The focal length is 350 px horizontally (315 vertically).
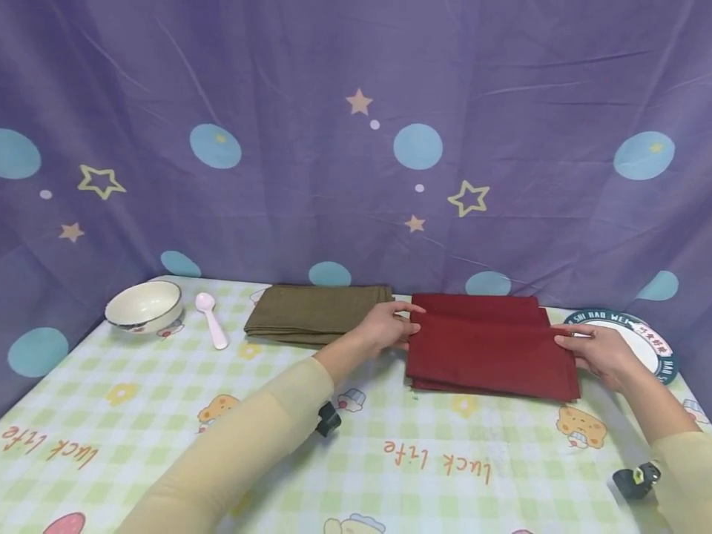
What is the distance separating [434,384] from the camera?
1.704ft

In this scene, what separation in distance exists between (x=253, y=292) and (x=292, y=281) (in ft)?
0.27

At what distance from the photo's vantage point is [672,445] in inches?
13.21

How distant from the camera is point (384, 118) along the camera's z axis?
49.7 cm

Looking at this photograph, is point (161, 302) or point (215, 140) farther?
point (161, 302)

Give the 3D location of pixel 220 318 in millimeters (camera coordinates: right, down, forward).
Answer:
(-241, 105, 671)

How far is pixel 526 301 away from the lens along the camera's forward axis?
638mm

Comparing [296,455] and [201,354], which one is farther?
[201,354]

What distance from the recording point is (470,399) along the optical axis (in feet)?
1.67

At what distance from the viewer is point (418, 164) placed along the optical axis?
0.52 meters

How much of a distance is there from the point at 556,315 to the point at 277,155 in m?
0.57

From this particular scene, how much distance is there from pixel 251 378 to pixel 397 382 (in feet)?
0.74

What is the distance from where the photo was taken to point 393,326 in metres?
0.50

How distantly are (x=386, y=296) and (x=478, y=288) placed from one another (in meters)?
0.18

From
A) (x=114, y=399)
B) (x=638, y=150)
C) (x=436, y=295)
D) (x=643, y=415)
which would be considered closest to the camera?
(x=643, y=415)

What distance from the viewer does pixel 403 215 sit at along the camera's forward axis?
59.5cm

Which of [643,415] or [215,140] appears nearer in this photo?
[643,415]

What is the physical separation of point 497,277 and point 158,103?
2.000 ft

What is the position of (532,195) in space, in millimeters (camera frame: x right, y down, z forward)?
(279, -125, 532)

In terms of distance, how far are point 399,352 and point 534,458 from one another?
24.7cm

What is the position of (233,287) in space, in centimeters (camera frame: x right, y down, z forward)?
(-24.4, 4.7, 74.8)

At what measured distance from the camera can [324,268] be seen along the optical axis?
2.306 feet

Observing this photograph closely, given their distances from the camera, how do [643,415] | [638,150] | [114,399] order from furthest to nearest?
[114,399], [638,150], [643,415]
